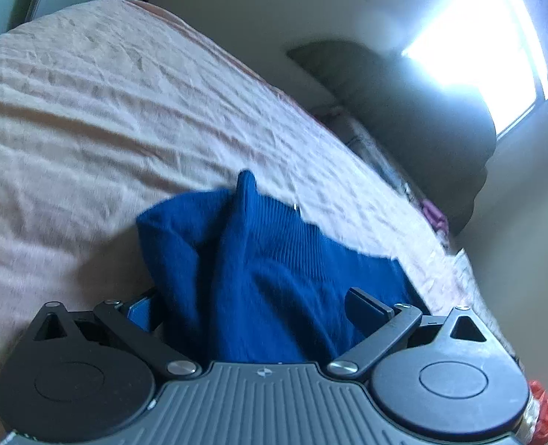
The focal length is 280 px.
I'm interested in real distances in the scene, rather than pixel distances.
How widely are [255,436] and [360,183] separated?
52.5 centimetres

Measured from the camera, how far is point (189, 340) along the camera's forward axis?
0.107 meters

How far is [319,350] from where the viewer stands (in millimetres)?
168

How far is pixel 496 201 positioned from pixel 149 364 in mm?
2750

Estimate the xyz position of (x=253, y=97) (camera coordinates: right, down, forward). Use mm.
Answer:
(-29, -189, 385)

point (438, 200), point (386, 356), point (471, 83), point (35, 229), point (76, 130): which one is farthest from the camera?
point (438, 200)

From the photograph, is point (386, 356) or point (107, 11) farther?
point (107, 11)

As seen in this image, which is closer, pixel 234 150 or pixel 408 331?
pixel 408 331

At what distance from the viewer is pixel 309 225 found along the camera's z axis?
251 millimetres

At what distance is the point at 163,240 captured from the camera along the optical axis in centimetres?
12.3

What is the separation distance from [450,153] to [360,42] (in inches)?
37.80

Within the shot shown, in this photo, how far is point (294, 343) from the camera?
0.167 metres

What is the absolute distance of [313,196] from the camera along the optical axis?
326 millimetres

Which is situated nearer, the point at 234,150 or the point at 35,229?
the point at 35,229

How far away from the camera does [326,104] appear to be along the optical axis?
4.371ft

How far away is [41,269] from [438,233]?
144.8 cm

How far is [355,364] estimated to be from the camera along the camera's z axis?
0.064m

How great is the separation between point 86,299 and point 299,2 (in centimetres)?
134.9

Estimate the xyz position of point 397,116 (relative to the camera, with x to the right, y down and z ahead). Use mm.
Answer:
(700, -596, 1357)

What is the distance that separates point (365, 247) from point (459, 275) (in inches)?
41.51

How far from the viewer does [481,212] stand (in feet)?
6.472

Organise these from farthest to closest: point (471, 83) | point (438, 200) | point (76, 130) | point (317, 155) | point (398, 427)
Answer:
point (438, 200)
point (471, 83)
point (317, 155)
point (76, 130)
point (398, 427)

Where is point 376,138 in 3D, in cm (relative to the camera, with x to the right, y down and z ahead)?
(59.8, -48.4, 146.4)
